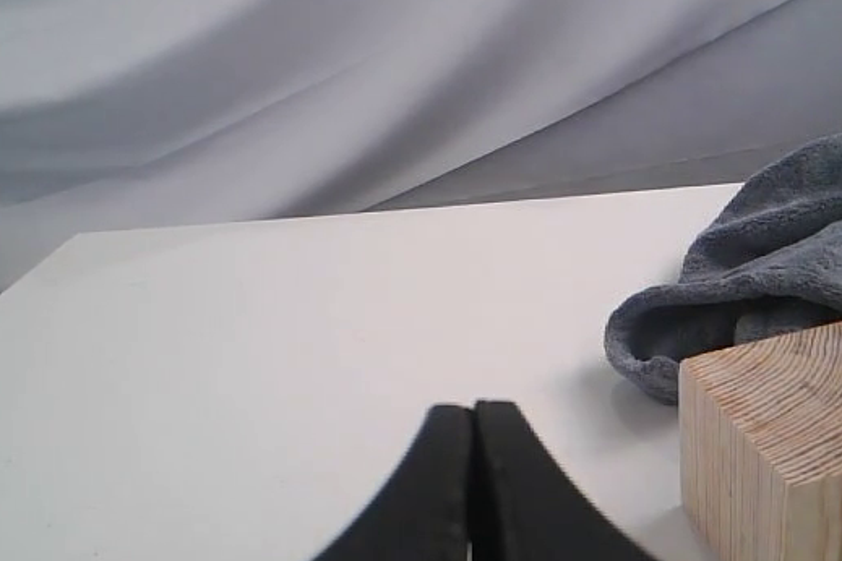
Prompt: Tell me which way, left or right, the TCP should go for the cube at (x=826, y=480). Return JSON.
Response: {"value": "right"}

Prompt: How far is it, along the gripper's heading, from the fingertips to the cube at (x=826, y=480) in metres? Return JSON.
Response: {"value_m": 0.109}

